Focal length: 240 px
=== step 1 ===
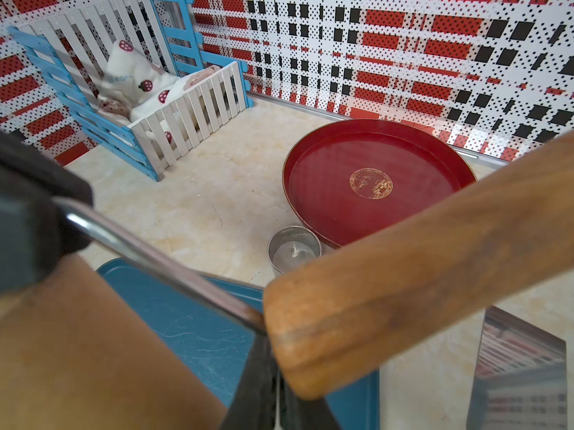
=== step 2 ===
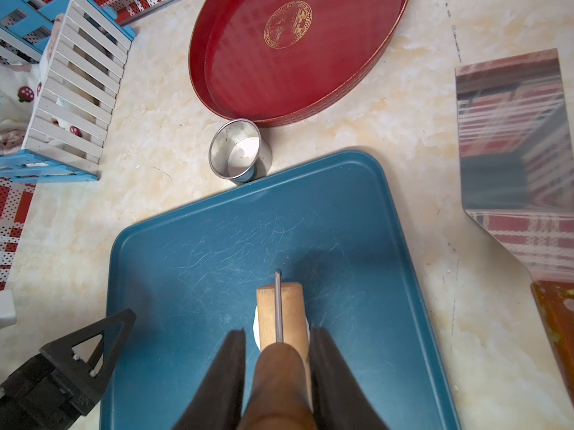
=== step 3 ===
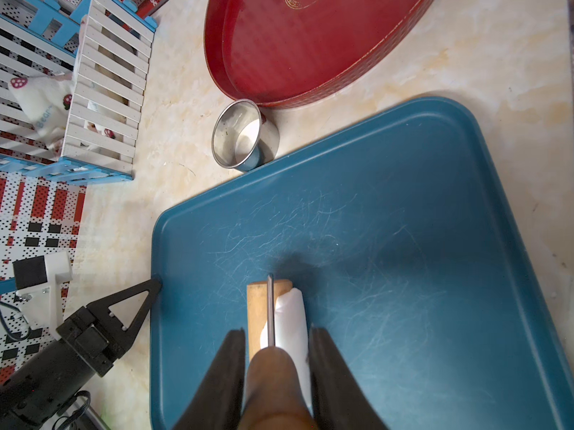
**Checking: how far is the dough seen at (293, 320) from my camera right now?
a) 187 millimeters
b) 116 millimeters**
a)

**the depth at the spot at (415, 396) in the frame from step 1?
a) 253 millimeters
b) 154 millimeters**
a)

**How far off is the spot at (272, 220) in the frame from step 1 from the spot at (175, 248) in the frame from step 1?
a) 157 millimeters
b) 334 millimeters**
a)

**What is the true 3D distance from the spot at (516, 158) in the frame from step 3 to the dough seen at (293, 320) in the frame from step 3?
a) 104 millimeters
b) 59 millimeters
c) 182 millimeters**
c)

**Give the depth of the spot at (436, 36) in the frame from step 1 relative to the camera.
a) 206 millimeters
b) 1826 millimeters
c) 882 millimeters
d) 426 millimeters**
d)

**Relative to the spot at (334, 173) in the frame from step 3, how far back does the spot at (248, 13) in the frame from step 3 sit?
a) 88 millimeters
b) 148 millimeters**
a)

